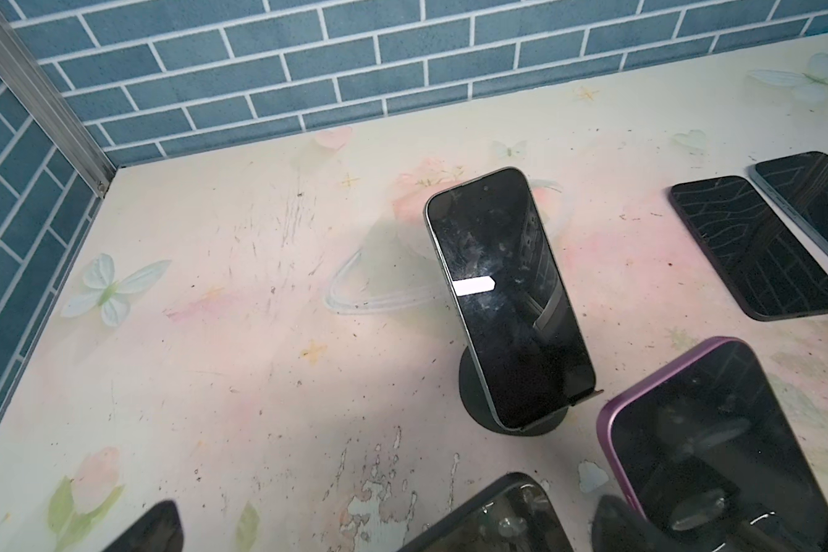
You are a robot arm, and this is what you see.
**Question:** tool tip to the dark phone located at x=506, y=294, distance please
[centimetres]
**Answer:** 19.1

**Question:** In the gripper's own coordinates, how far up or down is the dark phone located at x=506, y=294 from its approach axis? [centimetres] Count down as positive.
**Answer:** 4.0

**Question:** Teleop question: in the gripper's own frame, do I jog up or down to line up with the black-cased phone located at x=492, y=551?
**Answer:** down

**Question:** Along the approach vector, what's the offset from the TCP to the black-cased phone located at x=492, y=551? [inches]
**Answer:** 1.3

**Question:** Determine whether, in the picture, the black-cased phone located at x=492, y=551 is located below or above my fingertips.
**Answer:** below

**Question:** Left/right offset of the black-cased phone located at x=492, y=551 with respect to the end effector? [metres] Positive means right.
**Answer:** 0.042

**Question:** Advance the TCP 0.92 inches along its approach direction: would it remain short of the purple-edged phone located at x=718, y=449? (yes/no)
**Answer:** yes

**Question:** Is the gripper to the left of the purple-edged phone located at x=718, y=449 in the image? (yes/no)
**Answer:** yes

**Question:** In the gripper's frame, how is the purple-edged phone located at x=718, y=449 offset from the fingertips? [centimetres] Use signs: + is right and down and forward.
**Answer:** 13.2, 4.0, 5.3

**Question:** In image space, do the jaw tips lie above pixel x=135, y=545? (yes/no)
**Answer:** yes

